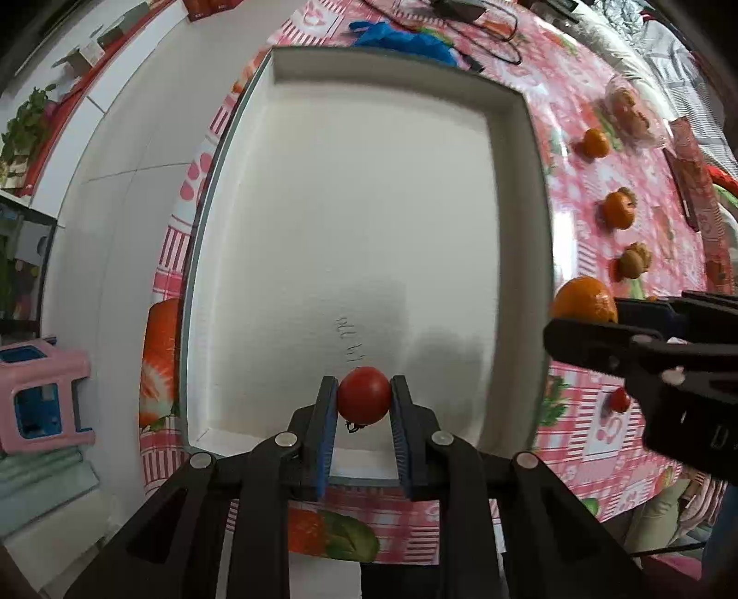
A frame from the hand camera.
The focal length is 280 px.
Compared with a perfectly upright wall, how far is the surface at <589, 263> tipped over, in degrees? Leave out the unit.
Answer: 90
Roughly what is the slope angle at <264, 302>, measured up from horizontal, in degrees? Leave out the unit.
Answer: 1
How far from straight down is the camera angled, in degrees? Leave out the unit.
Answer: 8
